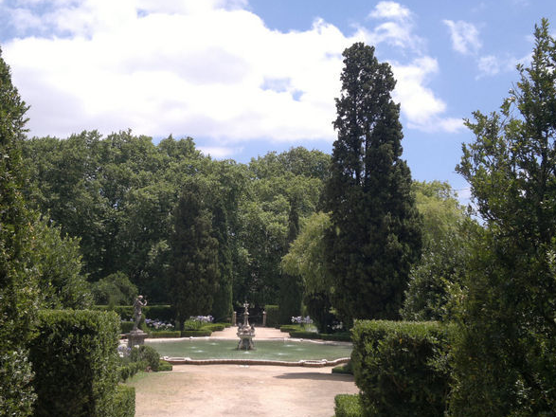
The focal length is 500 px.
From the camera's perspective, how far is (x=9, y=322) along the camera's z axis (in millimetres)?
3396

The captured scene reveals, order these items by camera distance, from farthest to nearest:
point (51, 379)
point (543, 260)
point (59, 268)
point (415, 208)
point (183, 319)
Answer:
point (183, 319) > point (415, 208) > point (59, 268) > point (51, 379) > point (543, 260)

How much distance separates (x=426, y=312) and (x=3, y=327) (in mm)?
7843

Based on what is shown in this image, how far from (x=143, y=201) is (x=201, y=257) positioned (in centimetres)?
639

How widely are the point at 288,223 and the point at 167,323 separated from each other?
12622 millimetres

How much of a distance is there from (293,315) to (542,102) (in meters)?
35.1

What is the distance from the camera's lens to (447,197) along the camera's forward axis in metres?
25.1

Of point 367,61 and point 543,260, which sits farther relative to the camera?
point 367,61

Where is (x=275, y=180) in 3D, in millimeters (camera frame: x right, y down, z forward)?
(-369, -2720, 50049)

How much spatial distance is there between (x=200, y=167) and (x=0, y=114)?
122ft

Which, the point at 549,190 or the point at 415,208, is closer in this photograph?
the point at 549,190

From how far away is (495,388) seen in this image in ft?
10.7

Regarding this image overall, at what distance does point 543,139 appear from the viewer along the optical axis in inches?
139

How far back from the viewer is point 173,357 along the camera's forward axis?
17.9 meters

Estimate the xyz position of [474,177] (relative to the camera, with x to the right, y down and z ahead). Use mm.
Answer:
(1388, -215, 3771)

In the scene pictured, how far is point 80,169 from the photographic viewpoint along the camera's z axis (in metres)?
33.3

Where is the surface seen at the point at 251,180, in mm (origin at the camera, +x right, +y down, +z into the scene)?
(-2638, -2671, 48850)

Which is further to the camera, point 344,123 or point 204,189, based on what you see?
point 204,189

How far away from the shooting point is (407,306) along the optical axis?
33.3 feet

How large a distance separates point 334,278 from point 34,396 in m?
14.5

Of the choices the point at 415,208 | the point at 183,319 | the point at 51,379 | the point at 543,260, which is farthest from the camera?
the point at 183,319

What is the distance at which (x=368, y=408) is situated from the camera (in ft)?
21.9

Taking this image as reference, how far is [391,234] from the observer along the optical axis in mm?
17081
